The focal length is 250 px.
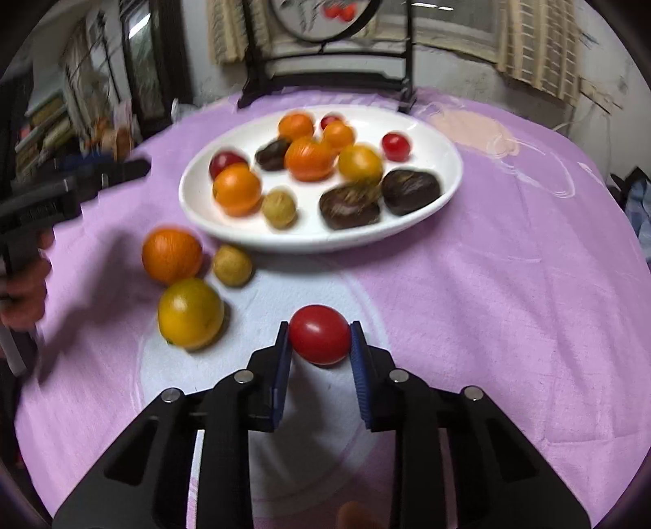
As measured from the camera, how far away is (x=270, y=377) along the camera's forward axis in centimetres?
8.0

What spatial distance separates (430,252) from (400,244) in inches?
0.88

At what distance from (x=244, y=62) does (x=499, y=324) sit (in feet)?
4.851

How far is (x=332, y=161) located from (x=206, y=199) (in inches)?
4.51

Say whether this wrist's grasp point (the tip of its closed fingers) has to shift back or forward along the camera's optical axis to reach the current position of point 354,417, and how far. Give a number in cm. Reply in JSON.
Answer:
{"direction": "back", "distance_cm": 2.6}

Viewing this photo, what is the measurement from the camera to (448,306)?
0.134 metres

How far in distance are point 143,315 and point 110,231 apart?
157 millimetres

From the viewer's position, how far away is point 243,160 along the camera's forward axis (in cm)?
19.8

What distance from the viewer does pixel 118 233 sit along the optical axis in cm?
20.9

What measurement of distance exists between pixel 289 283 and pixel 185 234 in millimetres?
76

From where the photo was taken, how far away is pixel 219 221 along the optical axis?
18.1 centimetres

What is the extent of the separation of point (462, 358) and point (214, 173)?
0.227 metres

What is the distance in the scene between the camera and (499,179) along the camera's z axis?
0.213 metres

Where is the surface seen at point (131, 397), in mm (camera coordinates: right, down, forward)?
(-120, 83, 107)

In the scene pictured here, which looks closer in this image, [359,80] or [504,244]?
[504,244]

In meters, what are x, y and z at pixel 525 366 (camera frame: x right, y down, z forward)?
(0.117, 0.058, 0.100)

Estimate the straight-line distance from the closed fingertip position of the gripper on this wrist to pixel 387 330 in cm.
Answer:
3.4

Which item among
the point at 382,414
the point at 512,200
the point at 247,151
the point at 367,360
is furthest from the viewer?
the point at 247,151

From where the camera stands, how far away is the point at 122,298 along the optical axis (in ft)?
0.507

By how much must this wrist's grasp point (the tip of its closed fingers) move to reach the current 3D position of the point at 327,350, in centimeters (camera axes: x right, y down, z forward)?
(0.1, 0.1, -2.2)

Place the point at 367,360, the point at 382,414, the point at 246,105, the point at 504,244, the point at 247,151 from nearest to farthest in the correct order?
the point at 382,414
the point at 367,360
the point at 504,244
the point at 247,151
the point at 246,105

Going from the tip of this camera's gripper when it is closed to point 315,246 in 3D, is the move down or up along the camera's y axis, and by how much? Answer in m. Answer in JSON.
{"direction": "up", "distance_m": 0.047}

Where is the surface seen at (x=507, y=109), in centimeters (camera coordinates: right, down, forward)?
(74.3, -62.8, 64.2)

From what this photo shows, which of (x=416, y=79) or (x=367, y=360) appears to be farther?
(x=416, y=79)

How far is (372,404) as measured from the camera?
6.9cm

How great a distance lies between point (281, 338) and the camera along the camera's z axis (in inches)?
4.14

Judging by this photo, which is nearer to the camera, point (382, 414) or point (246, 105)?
point (382, 414)
